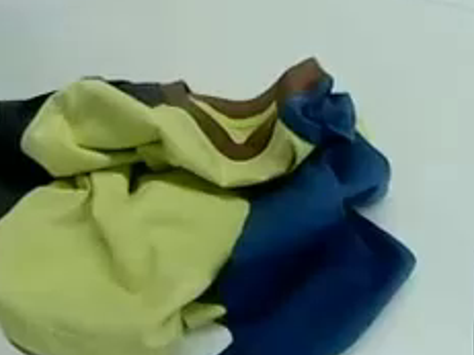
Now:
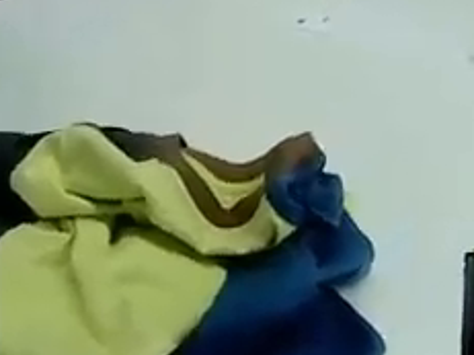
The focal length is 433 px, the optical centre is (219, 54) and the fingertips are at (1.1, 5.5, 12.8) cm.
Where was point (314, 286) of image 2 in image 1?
[339, 203]
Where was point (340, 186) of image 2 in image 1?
[350, 104]
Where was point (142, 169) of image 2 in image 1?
[155, 112]
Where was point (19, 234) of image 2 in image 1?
[35, 198]
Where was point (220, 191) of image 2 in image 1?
[231, 128]
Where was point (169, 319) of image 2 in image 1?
[199, 256]
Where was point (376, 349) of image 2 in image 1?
[406, 262]
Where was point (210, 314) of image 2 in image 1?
[240, 245]
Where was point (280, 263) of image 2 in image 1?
[302, 184]
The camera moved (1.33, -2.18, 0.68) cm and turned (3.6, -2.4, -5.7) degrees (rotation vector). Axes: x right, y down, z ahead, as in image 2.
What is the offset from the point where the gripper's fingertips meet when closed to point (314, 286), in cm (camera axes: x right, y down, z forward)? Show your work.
In image 1: (339, 203)
Lens distortion: too large to triangulate
Depth by eye ≈ 19.7 cm
Right of the camera ≈ 4.9 cm
Down from the camera ≈ 12.0 cm
Offset = (right, down, depth) − fingertips = (4.9, 12.0, 19.7) − (1.1, 5.5, 12.8) = (3.8, 6.5, 6.9) cm
Would the fingertips close on that exact spot? no
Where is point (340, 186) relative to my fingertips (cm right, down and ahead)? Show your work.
In image 1: (350, 104)
Lens distortion: too large to triangulate
Depth by eye ≈ 21.9 cm
Right of the camera ≈ 6.5 cm
Down from the camera ≈ 7.1 cm
Offset = (right, down, depth) − fingertips = (6.5, 7.1, 21.9) − (1.1, 5.5, 12.8) = (5.4, 1.6, 9.1) cm
Would the fingertips close on that exact spot? no
